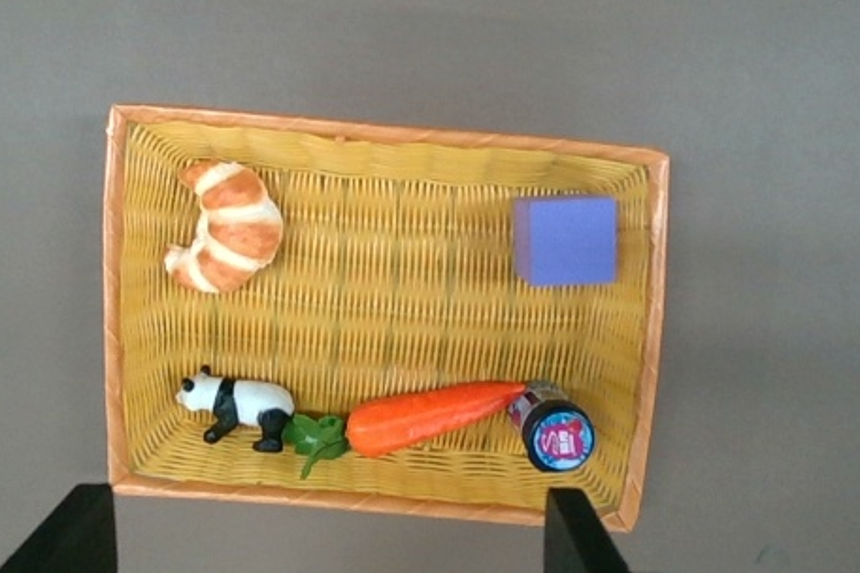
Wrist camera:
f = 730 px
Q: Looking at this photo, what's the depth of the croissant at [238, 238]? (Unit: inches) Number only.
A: 20.6
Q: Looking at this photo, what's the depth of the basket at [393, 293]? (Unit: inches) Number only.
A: 22.8
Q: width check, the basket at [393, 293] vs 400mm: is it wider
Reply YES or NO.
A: NO
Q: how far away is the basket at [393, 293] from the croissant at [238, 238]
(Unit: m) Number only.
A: 0.132
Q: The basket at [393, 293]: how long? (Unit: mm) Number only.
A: 397
